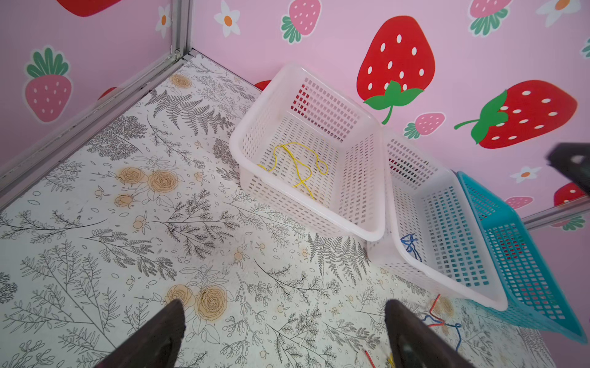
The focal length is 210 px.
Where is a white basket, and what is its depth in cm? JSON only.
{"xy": [300, 111], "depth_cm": 53.9}
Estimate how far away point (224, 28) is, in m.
0.493
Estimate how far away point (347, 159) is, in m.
0.519
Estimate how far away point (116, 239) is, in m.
0.256
